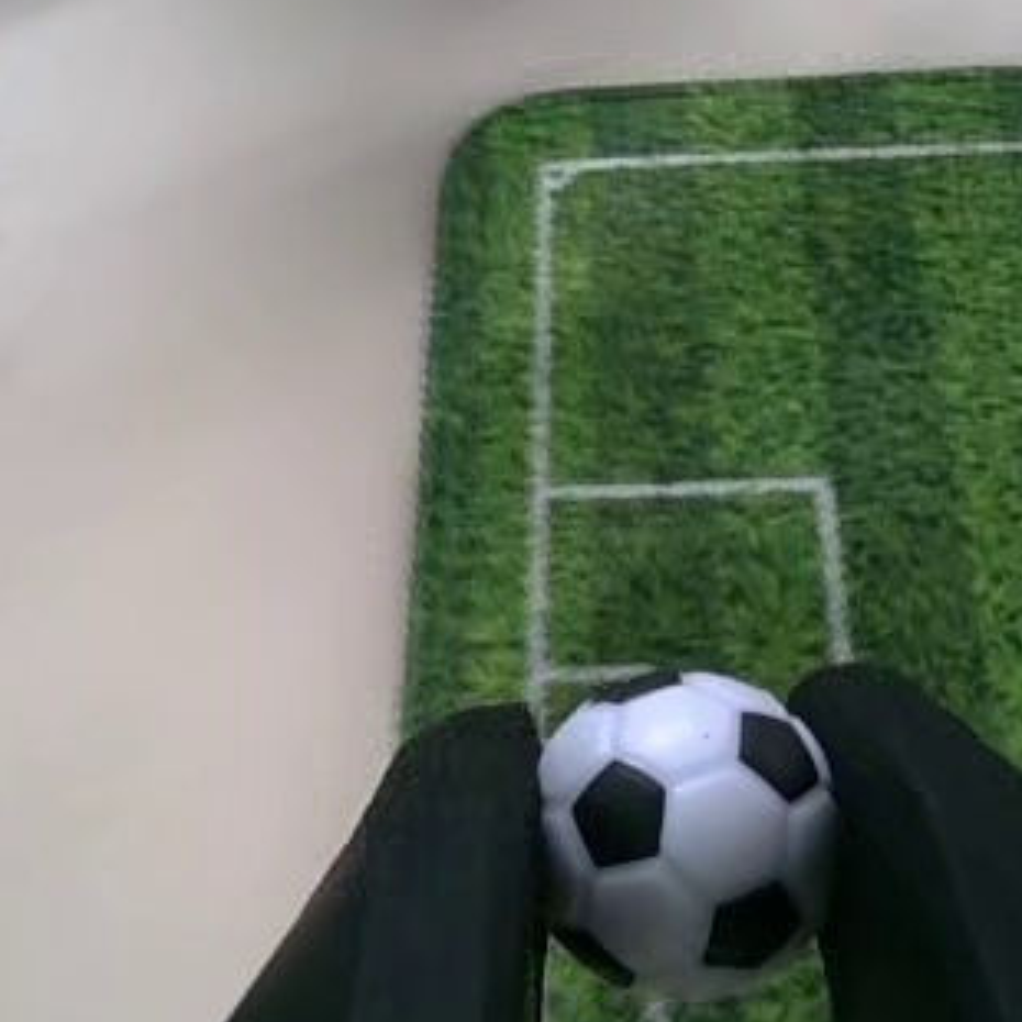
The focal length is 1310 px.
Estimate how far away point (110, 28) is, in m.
0.180
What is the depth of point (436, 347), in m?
0.151
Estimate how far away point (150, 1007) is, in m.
0.121
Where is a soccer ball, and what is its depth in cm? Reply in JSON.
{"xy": [684, 832], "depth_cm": 8.2}
